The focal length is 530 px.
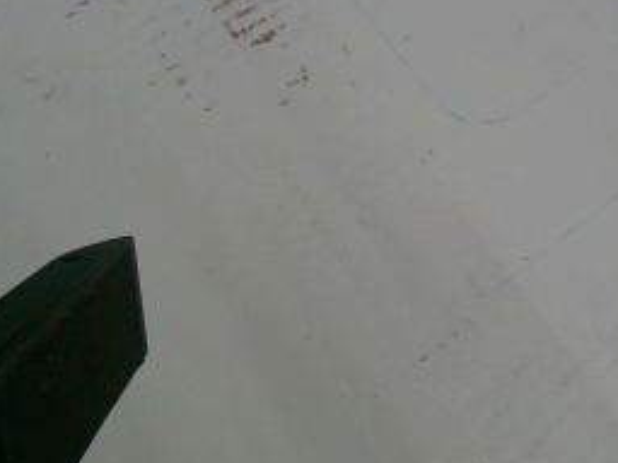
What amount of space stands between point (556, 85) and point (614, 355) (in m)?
0.160

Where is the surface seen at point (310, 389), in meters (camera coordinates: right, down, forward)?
(0.001, 0.074, 0.248)

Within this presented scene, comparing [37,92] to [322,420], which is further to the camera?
[37,92]

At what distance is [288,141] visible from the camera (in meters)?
0.285

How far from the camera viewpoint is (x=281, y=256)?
0.266 m

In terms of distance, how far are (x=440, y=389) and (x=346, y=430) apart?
0.049 meters

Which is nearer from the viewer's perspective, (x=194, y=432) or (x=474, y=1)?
(x=194, y=432)

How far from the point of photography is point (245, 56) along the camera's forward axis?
29.9 cm

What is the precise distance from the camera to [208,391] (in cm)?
24.6

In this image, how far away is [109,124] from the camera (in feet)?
0.927

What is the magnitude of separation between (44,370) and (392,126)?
0.822ft

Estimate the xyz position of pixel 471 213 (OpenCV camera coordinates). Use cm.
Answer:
(8.8, -1.0, 27.9)

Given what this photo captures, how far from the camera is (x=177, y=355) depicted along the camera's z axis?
0.250 meters

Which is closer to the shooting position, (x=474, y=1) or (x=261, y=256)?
(x=261, y=256)

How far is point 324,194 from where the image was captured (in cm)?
27.7

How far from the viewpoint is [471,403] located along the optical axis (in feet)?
0.819

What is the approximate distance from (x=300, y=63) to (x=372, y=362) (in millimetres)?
170

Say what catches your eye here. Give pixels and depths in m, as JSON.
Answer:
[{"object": "table", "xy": [341, 177], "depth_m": 0.281}]
